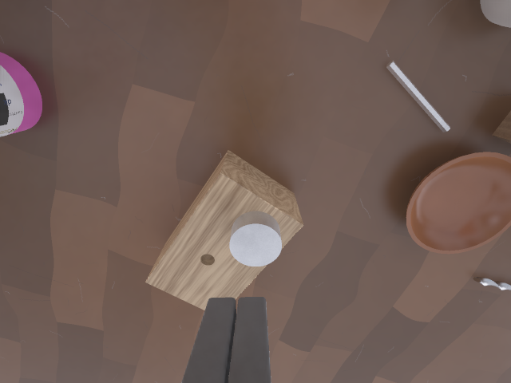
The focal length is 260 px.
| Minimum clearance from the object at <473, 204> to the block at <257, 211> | 0.08 m |
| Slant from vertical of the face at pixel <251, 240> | 90 degrees |
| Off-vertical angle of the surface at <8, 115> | 0 degrees |
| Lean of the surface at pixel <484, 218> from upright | 48 degrees |
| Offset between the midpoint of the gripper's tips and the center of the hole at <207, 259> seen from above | 0.03 m |
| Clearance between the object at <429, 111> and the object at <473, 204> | 0.02 m |
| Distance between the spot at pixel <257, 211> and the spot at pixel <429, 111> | 0.13 m |
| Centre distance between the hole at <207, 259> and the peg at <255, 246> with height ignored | 0.04 m |
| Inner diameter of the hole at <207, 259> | 0.01 m |
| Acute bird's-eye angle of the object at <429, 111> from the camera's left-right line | 40 degrees |
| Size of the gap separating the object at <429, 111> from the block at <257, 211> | 0.10 m |
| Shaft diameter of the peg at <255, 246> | 0.03 m |
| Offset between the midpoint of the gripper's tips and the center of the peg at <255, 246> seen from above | 0.01 m |
